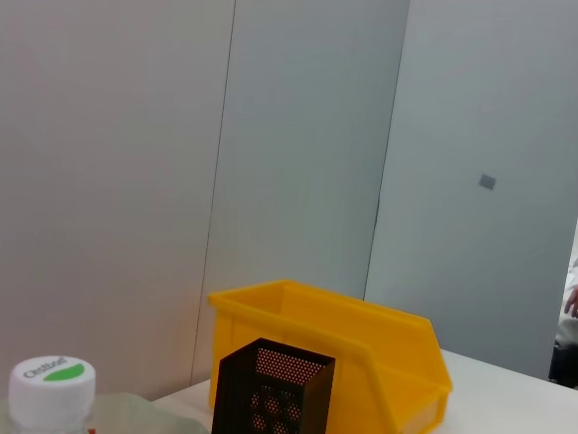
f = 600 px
(1) For this photo, is the bottle cap seen at (53, 377) or the point at (500, 181) closer to the camera? Tell me briefly.
Solution: The bottle cap seen at (53, 377), I think.
(2) Estimate depth: the point at (180, 369). [cm] Answer in a sentence.
Solution: It's roughly 66.4cm from the lens.
(3) What's the as-the-crow-flies distance from the point at (232, 426) to the bottle cap seen at (53, 377) in cm? Tell me briefly.
Solution: Close to 24.8cm.
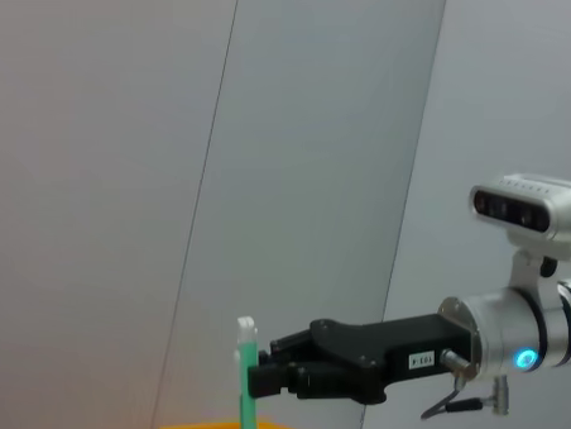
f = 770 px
(4) For this photo, is the point at (523, 157) or the point at (3, 194) closer to the camera? Tell me briefly.
Solution: The point at (3, 194), I think.
(5) Estimate depth: the point at (412, 172). [cm] Answer in a sentence.
Solution: It's roughly 109.2cm from the lens.
(6) What's the as-the-crow-flies distance from the point at (523, 157) to the point at (403, 227) in cm? Tell me briefly.
Solution: Close to 19.4cm.
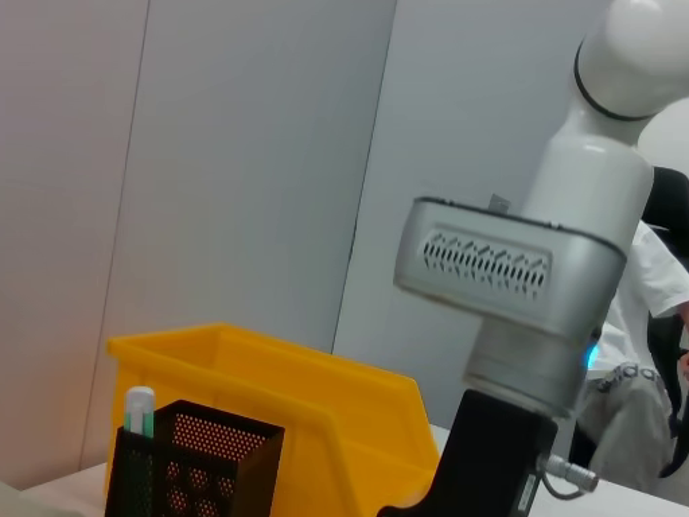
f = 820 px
(7) For this photo, is the point at (362, 459) or the pen holder seen at (190, 496) closer to the camera? Tell me briefly.
Solution: The pen holder seen at (190, 496), I think.
(8) Estimate depth: the point at (431, 388). [cm] Answer in a sentence.
Solution: It's roughly 110.0cm from the lens.
(9) What's the as-the-crow-flies distance from the point at (39, 338) to the pen holder seen at (190, 496) in cm? Tell me briefly.
Solution: Close to 21.6cm.
